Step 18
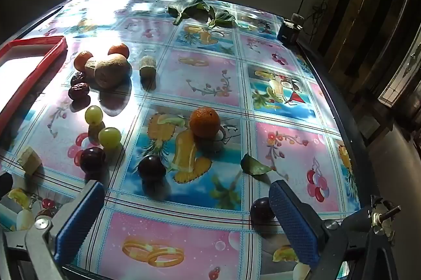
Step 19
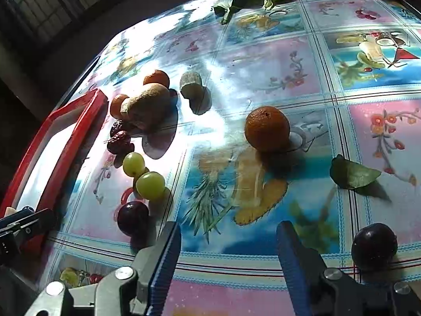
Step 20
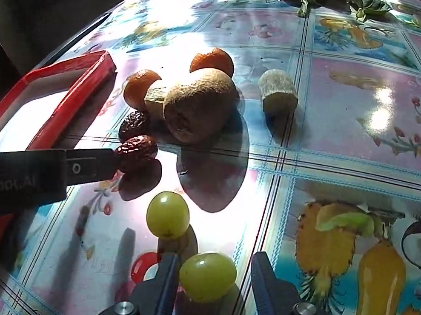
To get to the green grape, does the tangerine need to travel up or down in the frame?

Down.

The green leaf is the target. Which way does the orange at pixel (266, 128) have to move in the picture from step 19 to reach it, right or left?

Right.

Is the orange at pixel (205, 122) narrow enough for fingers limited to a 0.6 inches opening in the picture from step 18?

No.

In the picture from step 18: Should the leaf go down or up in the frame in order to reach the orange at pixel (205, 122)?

Up.

